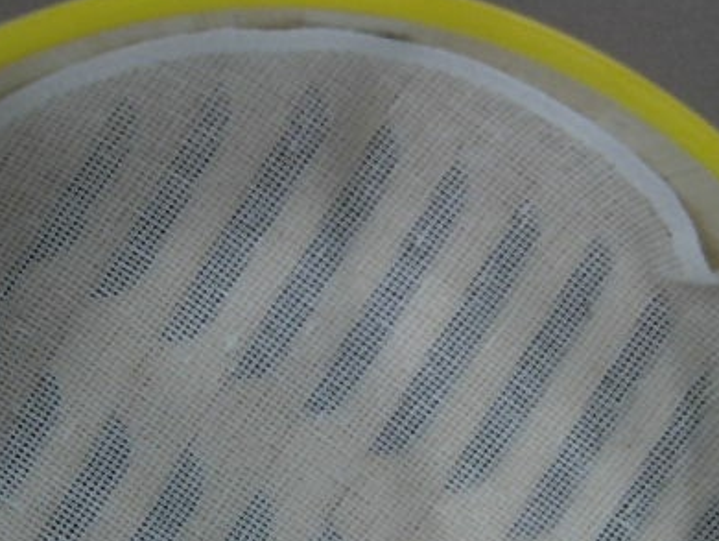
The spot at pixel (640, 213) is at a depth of 0.160 metres.
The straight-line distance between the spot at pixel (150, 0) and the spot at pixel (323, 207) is 0.052 metres.
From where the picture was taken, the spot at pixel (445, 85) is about 0.153 metres away.
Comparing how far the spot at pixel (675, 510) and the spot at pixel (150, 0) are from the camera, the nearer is the spot at pixel (150, 0).
